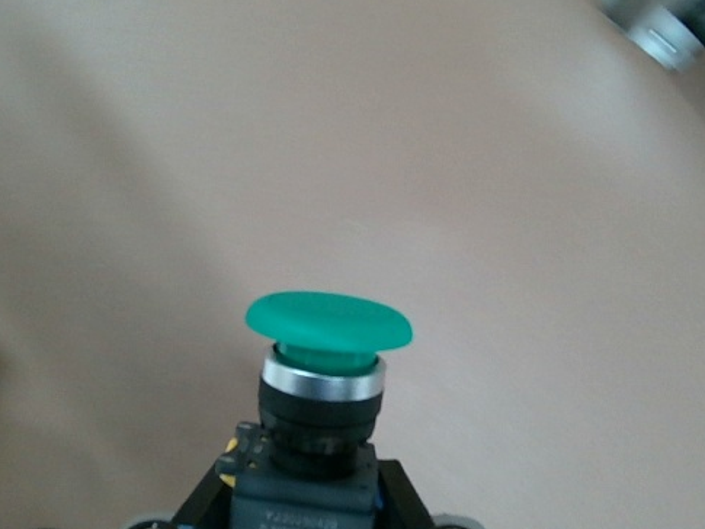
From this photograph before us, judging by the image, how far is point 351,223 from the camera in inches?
14.05

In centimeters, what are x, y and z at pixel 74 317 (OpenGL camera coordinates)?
(-16.5, -3.2, -33.1)

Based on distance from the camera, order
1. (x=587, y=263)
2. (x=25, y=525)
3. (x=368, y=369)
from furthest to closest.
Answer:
(x=587, y=263), (x=25, y=525), (x=368, y=369)

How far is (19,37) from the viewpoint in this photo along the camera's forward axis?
0.37m

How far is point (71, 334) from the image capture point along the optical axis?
1.086 feet

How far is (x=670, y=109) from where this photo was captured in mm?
382

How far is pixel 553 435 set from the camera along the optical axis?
0.34 meters

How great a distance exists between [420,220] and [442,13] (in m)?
0.15

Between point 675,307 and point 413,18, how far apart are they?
25.6 centimetres

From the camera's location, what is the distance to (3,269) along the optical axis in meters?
0.33

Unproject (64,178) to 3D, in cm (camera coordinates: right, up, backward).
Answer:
(-17.9, 5.4, -35.0)

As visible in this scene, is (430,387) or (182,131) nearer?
(430,387)

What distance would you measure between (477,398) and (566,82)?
0.22 meters

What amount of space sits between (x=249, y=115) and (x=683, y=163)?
0.29 meters

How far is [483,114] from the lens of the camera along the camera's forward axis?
1.231ft

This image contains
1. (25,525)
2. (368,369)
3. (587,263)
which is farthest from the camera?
(587,263)

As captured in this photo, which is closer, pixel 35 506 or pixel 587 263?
pixel 35 506

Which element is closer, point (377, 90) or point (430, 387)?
point (430, 387)

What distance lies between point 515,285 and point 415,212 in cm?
7.8

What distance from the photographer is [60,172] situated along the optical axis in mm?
350

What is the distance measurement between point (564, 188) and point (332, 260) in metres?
0.16

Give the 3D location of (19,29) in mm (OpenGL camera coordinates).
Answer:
(-219, 154, -371)

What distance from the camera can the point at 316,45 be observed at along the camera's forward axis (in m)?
0.38
